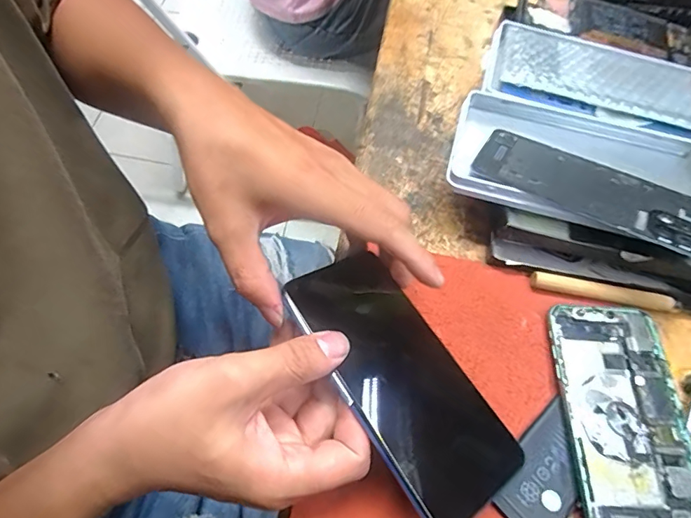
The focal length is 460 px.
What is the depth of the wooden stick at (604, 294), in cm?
32.6
